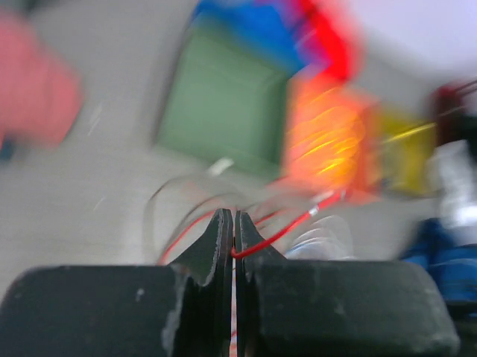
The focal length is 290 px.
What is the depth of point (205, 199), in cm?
43.1
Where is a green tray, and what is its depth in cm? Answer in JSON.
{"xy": [226, 107], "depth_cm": 47.5}
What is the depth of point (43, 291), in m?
0.032
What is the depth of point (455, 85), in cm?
76.2
